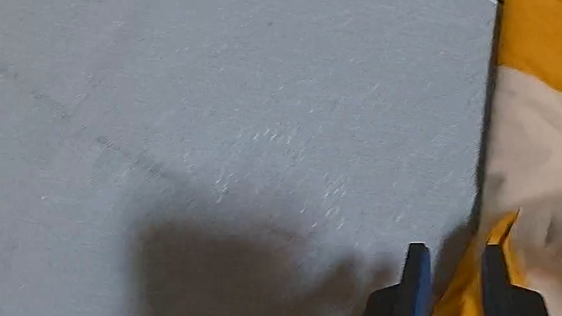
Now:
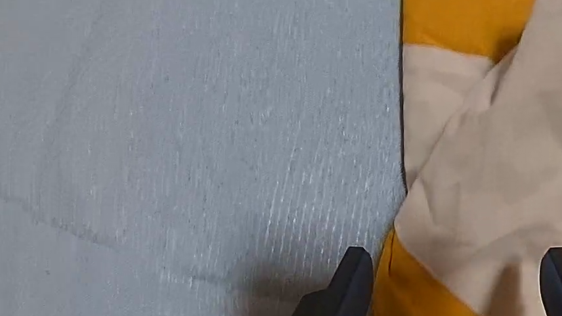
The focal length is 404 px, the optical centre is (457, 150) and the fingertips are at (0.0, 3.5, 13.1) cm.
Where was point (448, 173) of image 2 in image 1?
[535, 190]
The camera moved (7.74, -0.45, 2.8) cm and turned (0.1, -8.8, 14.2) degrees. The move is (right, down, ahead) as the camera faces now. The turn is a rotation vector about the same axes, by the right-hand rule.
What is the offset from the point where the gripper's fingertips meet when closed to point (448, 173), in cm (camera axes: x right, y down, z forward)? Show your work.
Same point in image 1: (535, 190)
Lens distortion: small
With the camera's turn undone = (535, 190) rotated by (-0.1, 8.8, -14.2) degrees = (609, 163)
Shift in x = 609 - 448 = 161 px
Pixels from centre = 609 - 457 = 152 px
Depth = (focal length × move right - pixels from centre × move ahead) / shift = (404 × 7.74 - 152 × 2.8) / 161 = (3126.96 - 425.6) / 161 = 2701.36 / 161 = 16.8 cm
Right of the camera = (x - centre x) × depth / focal length = (448 - 457) × 16.8 / 404 = -0.4 cm
Down from the camera = (y - centre y) × depth / focal length = (173 - 150) × 16.8 / 404 = 1.0 cm
From the fingertips = (right, down, depth) - fingertips = (-0.4, 1.0, 16.8) - (0.0, 3.5, 13.1) = (-0.4, -2.5, 3.7) cm
Between the fingers? no
